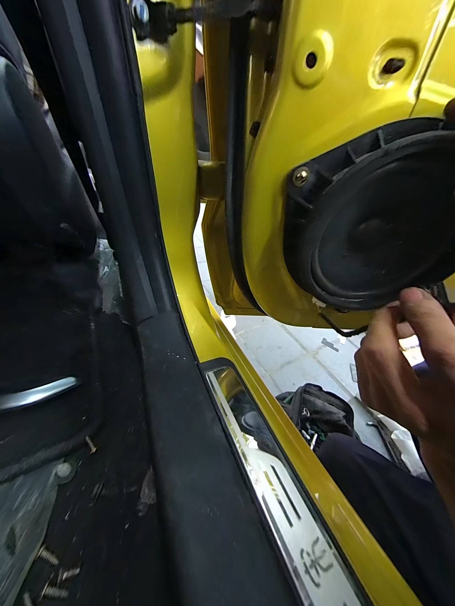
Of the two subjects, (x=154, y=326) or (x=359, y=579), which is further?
(x=154, y=326)

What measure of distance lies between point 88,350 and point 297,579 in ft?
1.086

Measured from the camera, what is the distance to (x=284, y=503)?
0.177 m

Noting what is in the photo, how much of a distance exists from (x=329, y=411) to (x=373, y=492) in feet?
0.834

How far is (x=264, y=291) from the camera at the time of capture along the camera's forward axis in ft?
0.921

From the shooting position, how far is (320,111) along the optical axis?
6.31 inches

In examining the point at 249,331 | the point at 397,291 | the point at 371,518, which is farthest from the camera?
the point at 249,331

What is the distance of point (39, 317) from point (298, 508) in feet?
1.366

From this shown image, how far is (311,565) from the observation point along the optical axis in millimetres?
152

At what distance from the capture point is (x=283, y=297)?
0.285 m

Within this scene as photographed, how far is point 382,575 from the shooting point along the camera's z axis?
0.547 feet

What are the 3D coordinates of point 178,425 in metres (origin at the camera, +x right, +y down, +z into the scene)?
(-0.048, 0.121, 0.195)

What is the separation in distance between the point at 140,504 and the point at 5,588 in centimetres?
9.4

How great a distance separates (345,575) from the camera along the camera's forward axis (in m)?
0.149

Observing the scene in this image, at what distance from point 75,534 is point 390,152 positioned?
15.33 inches

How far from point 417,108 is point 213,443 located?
1.085 ft

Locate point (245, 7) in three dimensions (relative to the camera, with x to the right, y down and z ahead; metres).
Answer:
(0.014, -0.218, 0.145)

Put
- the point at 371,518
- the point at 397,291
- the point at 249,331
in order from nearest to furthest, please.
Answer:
the point at 397,291 → the point at 371,518 → the point at 249,331

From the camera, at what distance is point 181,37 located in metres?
0.175

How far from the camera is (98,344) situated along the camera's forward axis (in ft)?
1.021

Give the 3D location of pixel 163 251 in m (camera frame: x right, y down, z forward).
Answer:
(-0.088, -0.070, 0.270)

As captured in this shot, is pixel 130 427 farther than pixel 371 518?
No

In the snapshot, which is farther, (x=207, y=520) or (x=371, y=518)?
(x=371, y=518)
